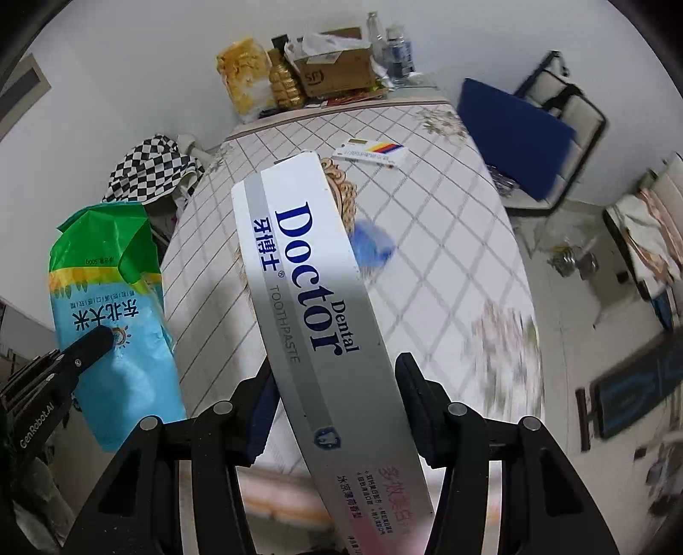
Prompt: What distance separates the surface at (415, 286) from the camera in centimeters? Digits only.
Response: 35.2

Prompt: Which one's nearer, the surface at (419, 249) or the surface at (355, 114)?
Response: surface at (419, 249)

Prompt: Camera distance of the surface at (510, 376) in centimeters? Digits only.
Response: 26.8

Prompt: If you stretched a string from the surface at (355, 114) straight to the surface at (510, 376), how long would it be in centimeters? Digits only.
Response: 69.0

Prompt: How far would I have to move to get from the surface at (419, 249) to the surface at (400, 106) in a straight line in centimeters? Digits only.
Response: 48.7

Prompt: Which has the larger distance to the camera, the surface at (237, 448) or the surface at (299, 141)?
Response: surface at (299, 141)

